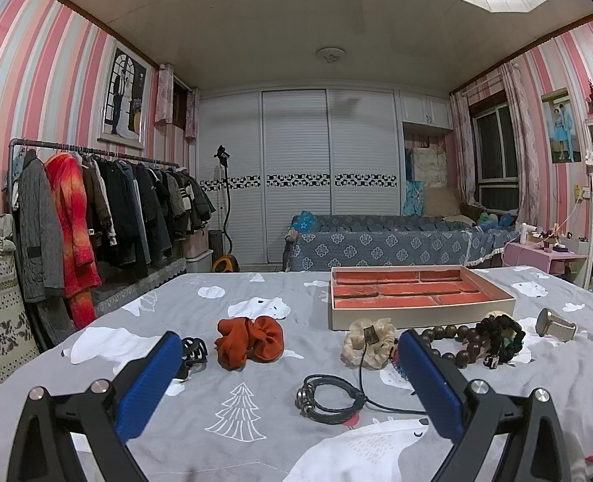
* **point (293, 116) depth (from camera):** 3.47m
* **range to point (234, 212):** 3.71m
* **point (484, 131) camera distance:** 2.80m
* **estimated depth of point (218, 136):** 3.54m
